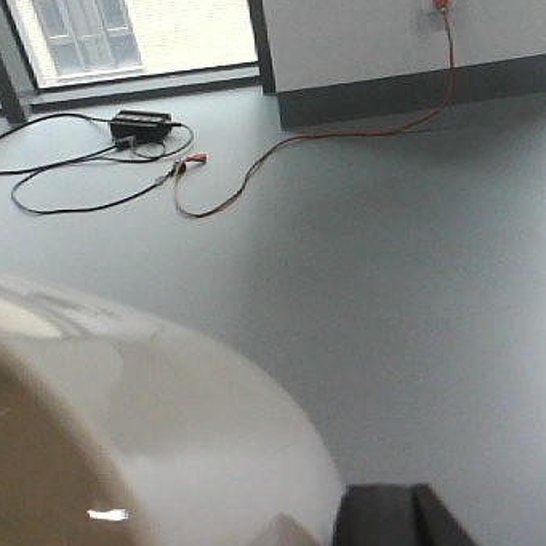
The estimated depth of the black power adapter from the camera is two thousand three hundred fourteen millimetres.
